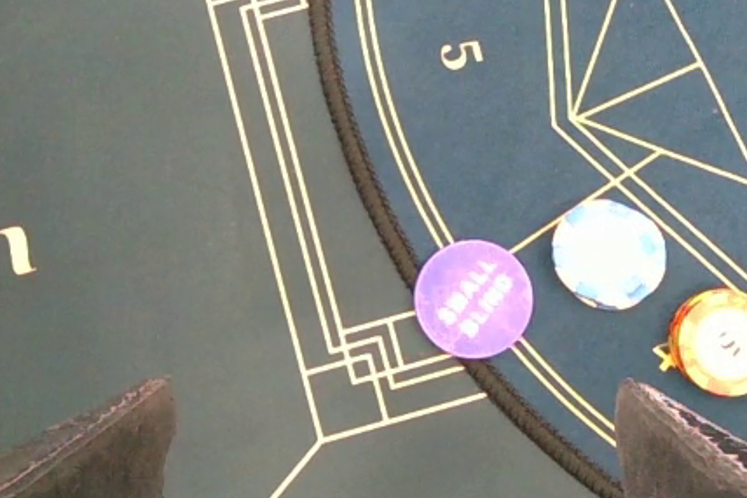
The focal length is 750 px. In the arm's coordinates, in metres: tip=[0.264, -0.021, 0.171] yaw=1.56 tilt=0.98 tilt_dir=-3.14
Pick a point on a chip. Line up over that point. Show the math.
Chip: pixel (604, 240)
Going straight down, the gripper lands at: (415, 389)
Offset right in the image ~ 0.074 m
Offset up in the image ~ 0.059 m
Image right, in the arm's axes = (cos(yaw), sin(yaw)) = (cos(1.56), sin(1.56)) = (0.011, 1.000)
Image up, in the arm's axes = (-sin(yaw), cos(yaw)) = (-1.000, 0.011)
Move = offset right * image right + offset up * image up = 0.074 * (0.011, 1.000) + 0.059 * (-1.000, 0.011) = (-0.058, 0.075) m
Goal = tip + move = (0.264, -0.021) + (-0.058, 0.075) = (0.206, 0.054) m
Distance to move = sqrt((-0.058)**2 + 0.075**2) = 0.095 m
Lined up already (within 0.02 m)? 0.095 >= 0.02, so no
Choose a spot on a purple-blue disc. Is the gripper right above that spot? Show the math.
Purple-blue disc: pixel (470, 297)
Going straight down, the gripper lands at: (415, 389)
Offset right in the image ~ 0.022 m
Offset up in the image ~ 0.036 m
Image right, in the arm's axes = (cos(yaw), sin(yaw)) = (cos(1.56), sin(1.56)) = (0.011, 1.000)
Image up, in the arm's axes = (-sin(yaw), cos(yaw)) = (-1.000, 0.011)
Move = offset right * image right + offset up * image up = 0.022 * (0.011, 1.000) + 0.036 * (-1.000, 0.011) = (-0.036, 0.022) m
Goal = tip + move = (0.264, -0.021) + (-0.036, 0.022) = (0.228, 0.001) m
Distance to move = sqrt((-0.036)**2 + 0.022**2) = 0.042 m
Lined up (within 0.02 m)? 0.042 >= 0.02, so no
